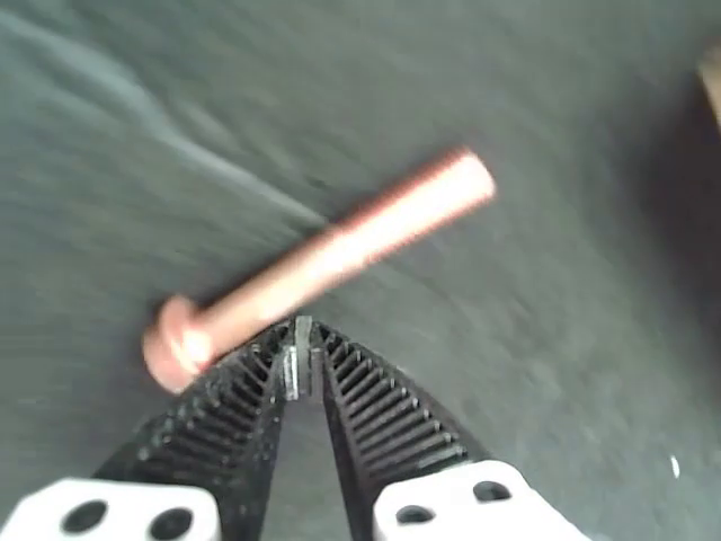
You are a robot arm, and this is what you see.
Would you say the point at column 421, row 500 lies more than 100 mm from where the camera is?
Nope
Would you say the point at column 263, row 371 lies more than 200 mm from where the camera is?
Nope
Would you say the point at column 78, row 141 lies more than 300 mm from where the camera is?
Nope
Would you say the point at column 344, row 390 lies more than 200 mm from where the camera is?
Nope
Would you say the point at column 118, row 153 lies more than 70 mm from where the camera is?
Yep
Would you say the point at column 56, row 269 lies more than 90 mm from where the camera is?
Yep
